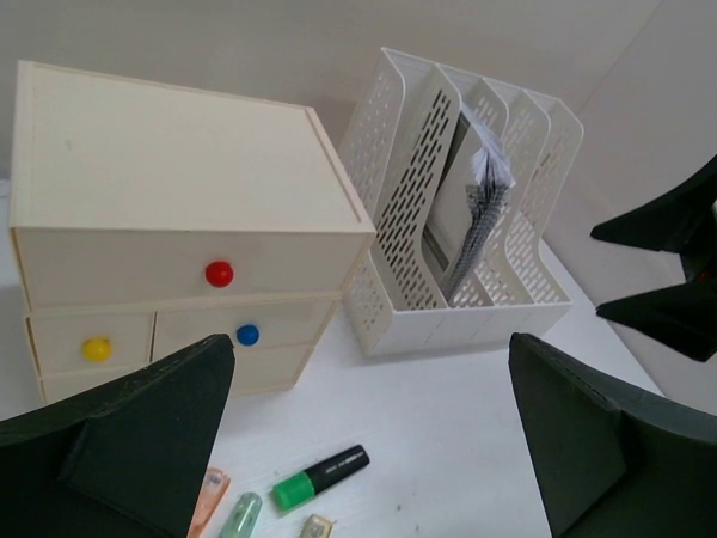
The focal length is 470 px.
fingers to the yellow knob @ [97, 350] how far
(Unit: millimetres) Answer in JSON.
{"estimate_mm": 277}
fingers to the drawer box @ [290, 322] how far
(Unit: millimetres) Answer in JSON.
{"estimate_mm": 282}
